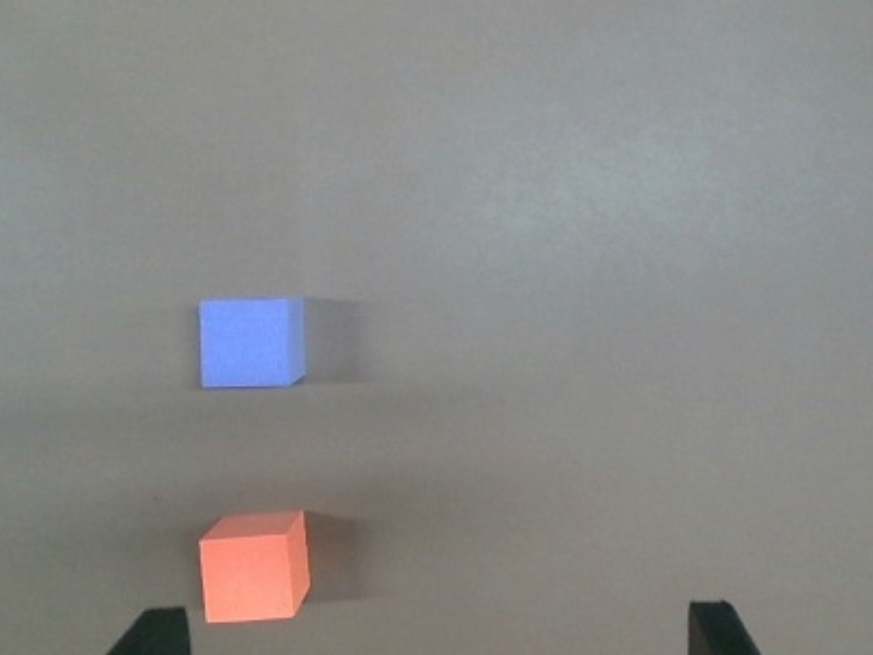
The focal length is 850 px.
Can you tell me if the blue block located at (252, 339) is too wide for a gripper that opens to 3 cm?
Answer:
Yep
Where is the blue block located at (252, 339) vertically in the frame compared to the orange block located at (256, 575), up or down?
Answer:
Up
